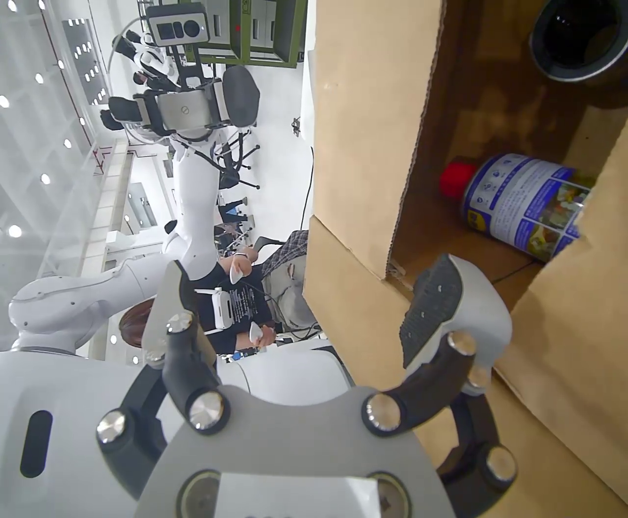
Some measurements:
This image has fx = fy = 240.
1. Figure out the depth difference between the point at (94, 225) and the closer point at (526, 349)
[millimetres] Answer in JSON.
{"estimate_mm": 4729}
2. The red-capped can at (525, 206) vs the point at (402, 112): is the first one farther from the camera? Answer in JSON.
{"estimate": true}
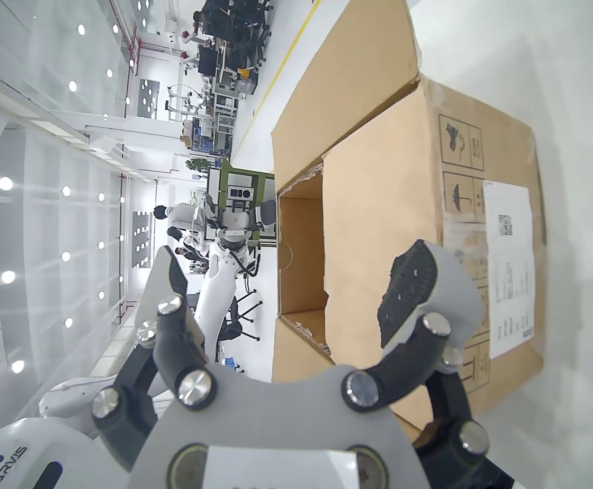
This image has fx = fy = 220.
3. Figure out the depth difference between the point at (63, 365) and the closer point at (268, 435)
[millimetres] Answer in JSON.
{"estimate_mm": 3857}
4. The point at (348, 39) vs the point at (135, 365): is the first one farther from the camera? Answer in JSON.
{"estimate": true}
